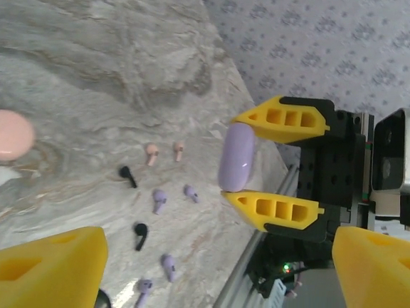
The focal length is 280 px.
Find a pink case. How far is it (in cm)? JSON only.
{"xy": [6, 135], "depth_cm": 25.7}
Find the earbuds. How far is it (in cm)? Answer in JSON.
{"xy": [159, 200], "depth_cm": 39.1}
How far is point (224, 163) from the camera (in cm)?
17.7
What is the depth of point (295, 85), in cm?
72.4
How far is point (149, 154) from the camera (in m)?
0.410
